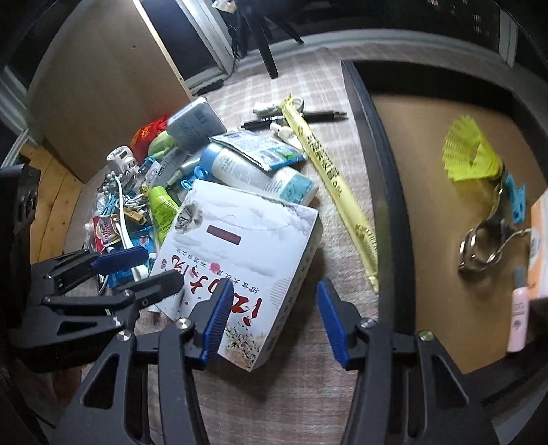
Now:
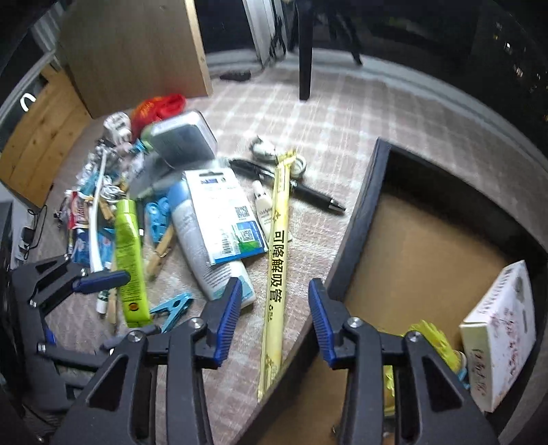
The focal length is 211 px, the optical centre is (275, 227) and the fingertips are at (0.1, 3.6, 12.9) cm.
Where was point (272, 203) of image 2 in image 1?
[292, 128]
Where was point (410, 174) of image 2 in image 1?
[378, 74]
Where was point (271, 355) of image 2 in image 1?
[359, 222]
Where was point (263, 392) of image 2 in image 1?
[375, 273]
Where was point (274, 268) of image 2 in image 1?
[320, 157]
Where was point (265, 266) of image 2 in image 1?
[311, 168]
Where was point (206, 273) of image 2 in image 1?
[266, 183]
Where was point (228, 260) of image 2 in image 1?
[280, 166]
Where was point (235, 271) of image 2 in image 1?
[289, 173]
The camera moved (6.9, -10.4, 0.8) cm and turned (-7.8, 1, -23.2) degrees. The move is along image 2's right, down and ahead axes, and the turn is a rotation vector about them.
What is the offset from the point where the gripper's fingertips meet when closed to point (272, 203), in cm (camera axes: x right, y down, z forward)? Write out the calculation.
Match in image 1: (292, 128)
Lens distortion: too large to triangulate
Depth: about 20.8 cm
Right of the camera = (x - centre x) * depth / focal length = (272 - 275) * 20.8 / 211 = -0.3 cm
Down from the camera = (y - centre y) * depth / focal length = (203 - 227) * 20.8 / 211 = -2.4 cm
Offset = (right, down, depth) - fingertips = (-0.3, -2.4, 20.8) - (0.1, 3.6, 12.9) = (-0.4, -6.0, 7.9) cm
If I closed now, would that point be between the fingertips? no
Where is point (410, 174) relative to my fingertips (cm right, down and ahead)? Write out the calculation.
Match in image 1: (378, 74)
Lens distortion: too large to triangulate
Depth: about 16.0 cm
Right of the camera: about 12.5 cm
Down from the camera: about -4.9 cm
Offset = (right, down, depth) - fingertips = (12.5, -4.9, 16.0) - (0.1, 3.6, 12.9) = (12.4, -8.5, 3.1) cm
If I closed now, would that point be between the fingertips? no
